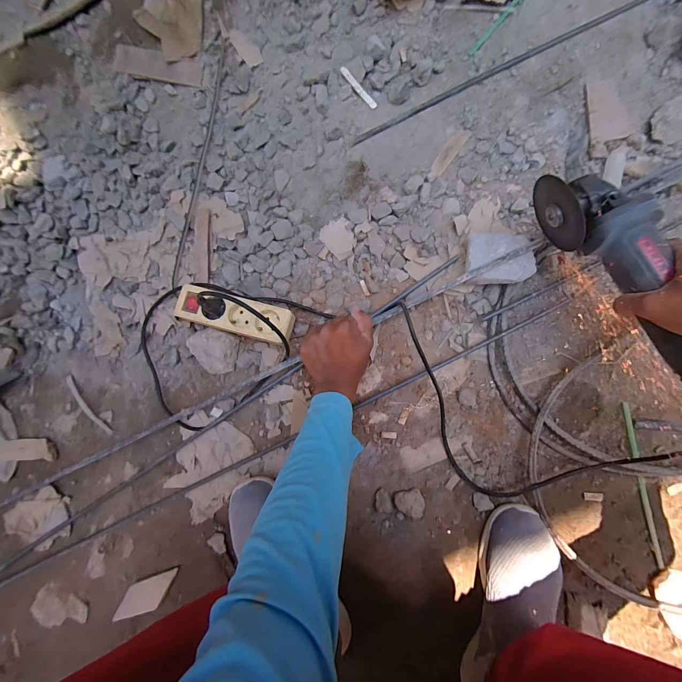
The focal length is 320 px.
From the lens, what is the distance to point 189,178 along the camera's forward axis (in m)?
0.546

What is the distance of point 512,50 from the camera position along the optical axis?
526mm

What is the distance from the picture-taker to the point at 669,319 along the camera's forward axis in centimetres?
33.9

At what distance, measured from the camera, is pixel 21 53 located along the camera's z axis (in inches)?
21.04

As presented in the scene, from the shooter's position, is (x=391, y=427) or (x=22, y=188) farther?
(x=22, y=188)

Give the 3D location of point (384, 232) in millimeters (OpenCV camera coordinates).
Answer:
(70, -176, 528)

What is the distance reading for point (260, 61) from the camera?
54.2 centimetres

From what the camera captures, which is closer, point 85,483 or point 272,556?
point 272,556

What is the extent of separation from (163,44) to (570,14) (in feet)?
2.168

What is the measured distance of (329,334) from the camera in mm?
454

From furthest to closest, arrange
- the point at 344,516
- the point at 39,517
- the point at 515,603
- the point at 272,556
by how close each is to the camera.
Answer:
the point at 39,517 > the point at 515,603 > the point at 344,516 > the point at 272,556

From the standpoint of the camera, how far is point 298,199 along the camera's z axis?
54.7 centimetres

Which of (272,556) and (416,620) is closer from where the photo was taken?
(272,556)

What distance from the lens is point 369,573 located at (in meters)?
0.479

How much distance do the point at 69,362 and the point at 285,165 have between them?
0.507 meters

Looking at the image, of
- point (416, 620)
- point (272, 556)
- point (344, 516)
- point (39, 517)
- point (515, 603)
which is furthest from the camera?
point (39, 517)

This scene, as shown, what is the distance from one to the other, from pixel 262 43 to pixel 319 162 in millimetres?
223

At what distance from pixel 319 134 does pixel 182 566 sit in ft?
2.425

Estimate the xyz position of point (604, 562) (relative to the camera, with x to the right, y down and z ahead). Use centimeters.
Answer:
(38.1, 32.1, 47.0)

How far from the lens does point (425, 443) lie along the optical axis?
0.503 metres

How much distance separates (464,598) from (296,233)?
621mm

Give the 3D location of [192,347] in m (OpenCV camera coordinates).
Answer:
(-0.250, 0.011, 0.546)

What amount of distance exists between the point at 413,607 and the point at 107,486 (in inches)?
20.53
